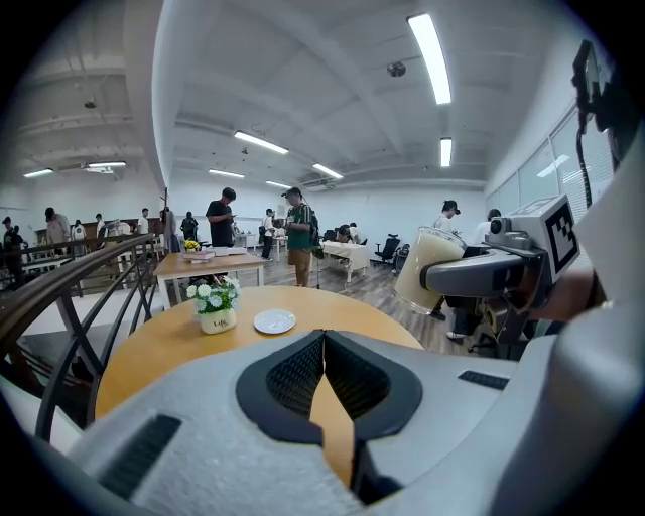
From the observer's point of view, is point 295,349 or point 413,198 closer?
point 295,349

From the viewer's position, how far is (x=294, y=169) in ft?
17.688

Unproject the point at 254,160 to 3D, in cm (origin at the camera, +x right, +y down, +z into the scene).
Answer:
(-231.1, -327.5, 445.2)

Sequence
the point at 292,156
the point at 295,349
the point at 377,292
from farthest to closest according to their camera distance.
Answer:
the point at 292,156, the point at 377,292, the point at 295,349

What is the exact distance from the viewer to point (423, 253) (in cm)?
12.7

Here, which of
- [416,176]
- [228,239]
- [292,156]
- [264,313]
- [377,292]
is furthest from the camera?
[292,156]

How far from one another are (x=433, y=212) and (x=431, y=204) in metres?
0.256

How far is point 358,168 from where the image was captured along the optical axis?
15.497ft

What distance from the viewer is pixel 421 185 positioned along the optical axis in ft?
13.061

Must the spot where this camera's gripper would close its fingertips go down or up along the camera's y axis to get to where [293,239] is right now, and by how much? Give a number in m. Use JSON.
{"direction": "up", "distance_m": 0.300}

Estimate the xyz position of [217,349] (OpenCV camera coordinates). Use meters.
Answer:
(-0.299, 0.264, 0.344)

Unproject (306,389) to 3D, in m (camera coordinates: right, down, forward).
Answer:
(-0.010, 0.084, 0.078)

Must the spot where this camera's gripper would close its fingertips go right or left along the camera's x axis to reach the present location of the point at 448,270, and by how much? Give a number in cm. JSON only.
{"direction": "right", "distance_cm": 9.1}

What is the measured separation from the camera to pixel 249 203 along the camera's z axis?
5.638 metres

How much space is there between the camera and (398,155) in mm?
3828

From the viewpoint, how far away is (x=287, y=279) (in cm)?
321.4

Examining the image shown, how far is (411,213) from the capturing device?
4.228 metres

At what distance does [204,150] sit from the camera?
3.212 metres

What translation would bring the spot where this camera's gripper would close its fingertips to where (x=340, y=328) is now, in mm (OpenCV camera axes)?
(55, 199, 396)

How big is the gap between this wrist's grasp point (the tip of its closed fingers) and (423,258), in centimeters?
10.2

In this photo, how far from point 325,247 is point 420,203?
3327 millimetres

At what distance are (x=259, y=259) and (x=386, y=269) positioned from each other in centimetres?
381.5

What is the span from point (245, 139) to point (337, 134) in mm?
2225

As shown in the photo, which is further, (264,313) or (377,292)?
(377,292)

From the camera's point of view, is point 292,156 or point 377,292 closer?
point 377,292

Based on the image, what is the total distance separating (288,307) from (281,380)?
23.82 inches

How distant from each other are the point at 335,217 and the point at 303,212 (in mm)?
3934
